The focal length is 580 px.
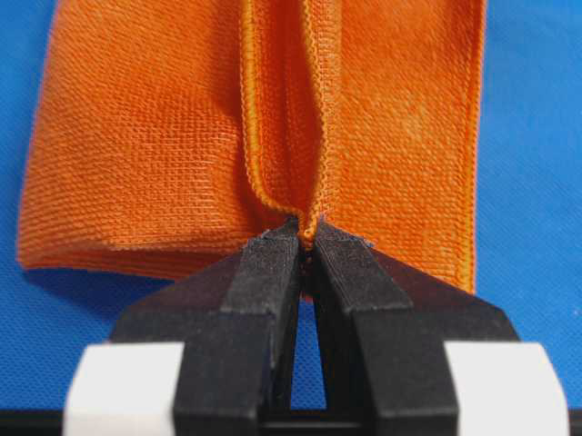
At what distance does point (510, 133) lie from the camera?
0.672ft

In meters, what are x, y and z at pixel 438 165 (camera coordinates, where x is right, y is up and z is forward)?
(0.052, 0.016, 0.189)

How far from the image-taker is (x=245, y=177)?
17.5 centimetres

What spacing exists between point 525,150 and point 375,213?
0.062 meters

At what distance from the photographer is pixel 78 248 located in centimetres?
17.1

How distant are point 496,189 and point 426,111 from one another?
0.119ft

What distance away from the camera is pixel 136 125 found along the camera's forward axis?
0.582 ft

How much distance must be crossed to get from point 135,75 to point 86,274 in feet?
0.219

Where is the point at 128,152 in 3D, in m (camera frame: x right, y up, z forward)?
(-0.046, 0.019, 0.175)

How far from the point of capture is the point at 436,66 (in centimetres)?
20.1

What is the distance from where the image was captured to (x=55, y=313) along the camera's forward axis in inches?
7.20

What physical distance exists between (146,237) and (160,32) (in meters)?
0.070

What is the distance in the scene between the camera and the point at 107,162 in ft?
0.570

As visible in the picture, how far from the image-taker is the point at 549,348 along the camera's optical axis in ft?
0.595

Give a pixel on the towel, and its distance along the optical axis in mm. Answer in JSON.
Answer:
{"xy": [136, 154], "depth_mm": 175}
